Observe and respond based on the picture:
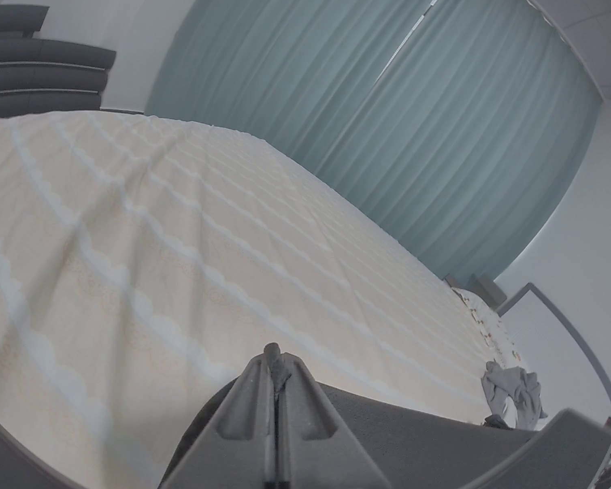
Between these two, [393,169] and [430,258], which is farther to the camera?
[430,258]

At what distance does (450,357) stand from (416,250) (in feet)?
3.842

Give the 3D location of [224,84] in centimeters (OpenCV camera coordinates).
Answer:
(-55.3, -119.4, 125.6)

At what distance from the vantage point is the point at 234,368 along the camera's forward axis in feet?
0.451

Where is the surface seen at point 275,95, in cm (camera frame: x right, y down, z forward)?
(-17.5, -101.2, 125.1)

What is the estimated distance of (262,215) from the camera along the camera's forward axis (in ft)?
1.179

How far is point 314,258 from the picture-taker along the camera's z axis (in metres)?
0.354

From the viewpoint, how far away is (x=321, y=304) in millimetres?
269

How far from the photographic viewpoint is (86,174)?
6.49 inches

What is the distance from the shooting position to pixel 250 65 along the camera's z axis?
118.3 centimetres

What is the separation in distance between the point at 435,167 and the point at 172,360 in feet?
5.190

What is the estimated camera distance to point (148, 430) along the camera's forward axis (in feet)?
0.234

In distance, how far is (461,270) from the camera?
1.489m

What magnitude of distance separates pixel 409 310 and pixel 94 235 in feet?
1.843

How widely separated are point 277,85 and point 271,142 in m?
0.402

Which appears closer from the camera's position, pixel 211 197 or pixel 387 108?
pixel 211 197

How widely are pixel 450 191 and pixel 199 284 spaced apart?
1601mm

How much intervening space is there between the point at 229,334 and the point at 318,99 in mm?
1477

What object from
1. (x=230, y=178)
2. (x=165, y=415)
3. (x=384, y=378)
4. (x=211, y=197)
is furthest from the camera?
(x=230, y=178)

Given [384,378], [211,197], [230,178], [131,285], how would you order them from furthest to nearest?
[230,178] > [211,197] > [384,378] > [131,285]

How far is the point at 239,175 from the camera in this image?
44.6 cm

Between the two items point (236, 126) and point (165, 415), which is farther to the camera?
point (236, 126)

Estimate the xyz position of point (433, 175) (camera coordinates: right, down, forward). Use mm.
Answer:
(853, -452, 1266)
